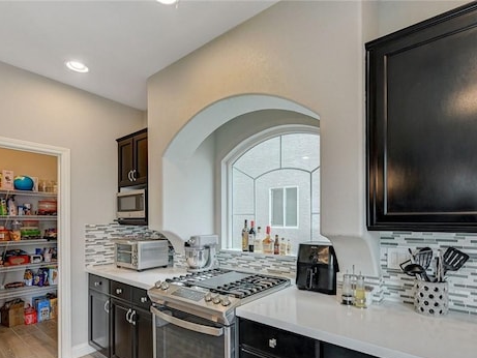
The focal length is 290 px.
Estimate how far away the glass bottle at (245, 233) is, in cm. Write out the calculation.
Edges: (245, 219), (245, 251)
Real span ≈ 30.8 cm
Span in pixels = 251 - 219 = 32 px
Distance = focal length × real span / span in pixels = 290 × 30.8 / 32 = 279.1 cm
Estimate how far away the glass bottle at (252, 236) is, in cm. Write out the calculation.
Edges: (251, 220), (251, 252)
Real span ≈ 30.3 cm
Span in pixels = 252 - 220 = 32 px
Distance = focal length × real span / span in pixels = 290 × 30.3 / 32 = 274.6 cm
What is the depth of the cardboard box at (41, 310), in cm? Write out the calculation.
Edges: (40, 296), (46, 320)
Real span ≈ 34.8 cm
Span in pixels = √((46 - 40)² + (320 - 296)²) = 25 px
Distance = focal length × real span / span in pixels = 290 × 34.8 / 25 = 403.7 cm
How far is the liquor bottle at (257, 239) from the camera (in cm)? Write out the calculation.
Edges: (258, 226), (258, 253)
Real span ≈ 25.3 cm
Span in pixels = 253 - 226 = 27 px
Distance = focal length × real span / span in pixels = 290 × 25.3 / 27 = 271.7 cm
